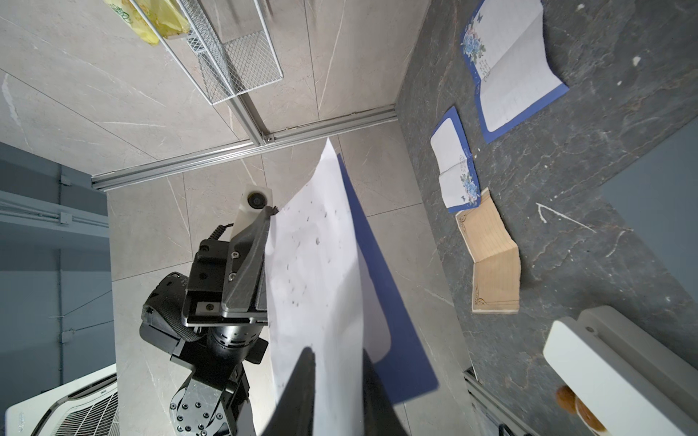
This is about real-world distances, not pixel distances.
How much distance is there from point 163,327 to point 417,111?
1.926 feet

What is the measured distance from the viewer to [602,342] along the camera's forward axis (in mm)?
228

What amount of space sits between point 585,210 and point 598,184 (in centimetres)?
2.9

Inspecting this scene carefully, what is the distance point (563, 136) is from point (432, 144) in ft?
0.92

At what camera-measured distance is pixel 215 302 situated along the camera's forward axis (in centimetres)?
20.9

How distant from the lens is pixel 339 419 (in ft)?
0.22

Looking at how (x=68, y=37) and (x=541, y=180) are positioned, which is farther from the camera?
(x=68, y=37)

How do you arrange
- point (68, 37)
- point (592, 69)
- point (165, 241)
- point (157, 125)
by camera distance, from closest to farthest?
1. point (592, 69)
2. point (68, 37)
3. point (157, 125)
4. point (165, 241)

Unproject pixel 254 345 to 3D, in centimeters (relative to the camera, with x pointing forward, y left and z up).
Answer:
(24.3, 8.1, -11.8)

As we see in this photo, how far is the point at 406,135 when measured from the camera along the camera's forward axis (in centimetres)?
66.8

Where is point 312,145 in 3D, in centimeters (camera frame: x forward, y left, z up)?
(76.4, 7.5, 21.3)

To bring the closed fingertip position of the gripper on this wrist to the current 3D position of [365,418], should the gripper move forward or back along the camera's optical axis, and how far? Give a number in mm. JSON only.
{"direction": "back", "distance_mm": 34}

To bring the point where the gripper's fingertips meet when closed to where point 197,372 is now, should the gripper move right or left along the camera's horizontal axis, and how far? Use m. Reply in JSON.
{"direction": "left", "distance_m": 0.138}

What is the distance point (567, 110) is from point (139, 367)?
3.270 ft

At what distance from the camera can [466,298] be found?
1.770ft

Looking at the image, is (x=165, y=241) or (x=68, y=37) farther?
(x=165, y=241)

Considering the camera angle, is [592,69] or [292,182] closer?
[592,69]

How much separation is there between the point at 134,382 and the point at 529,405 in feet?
2.98

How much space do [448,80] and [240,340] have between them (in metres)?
0.48

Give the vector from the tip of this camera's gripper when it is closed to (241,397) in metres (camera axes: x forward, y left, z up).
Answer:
(0.176, 0.106, -0.135)

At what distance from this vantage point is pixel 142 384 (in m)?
0.65

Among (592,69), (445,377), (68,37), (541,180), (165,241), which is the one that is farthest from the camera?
(165,241)

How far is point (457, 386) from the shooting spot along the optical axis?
2.097 feet

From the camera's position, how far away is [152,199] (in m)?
0.74

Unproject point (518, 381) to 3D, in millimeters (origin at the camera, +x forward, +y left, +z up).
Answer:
(421, -316, -262)

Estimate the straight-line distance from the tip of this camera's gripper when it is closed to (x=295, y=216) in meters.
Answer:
0.09

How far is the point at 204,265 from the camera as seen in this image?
0.699 ft
